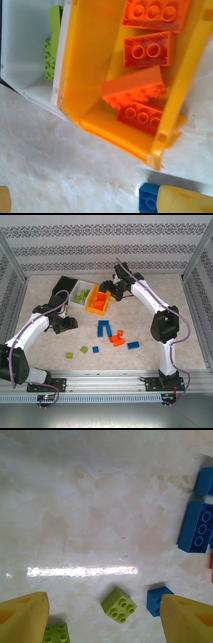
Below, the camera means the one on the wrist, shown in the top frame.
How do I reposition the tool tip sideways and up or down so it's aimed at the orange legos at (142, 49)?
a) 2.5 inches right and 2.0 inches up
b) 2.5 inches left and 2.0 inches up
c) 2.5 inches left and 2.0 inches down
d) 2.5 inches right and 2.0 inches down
a
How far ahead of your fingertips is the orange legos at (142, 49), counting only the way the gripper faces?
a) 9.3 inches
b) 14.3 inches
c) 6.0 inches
c
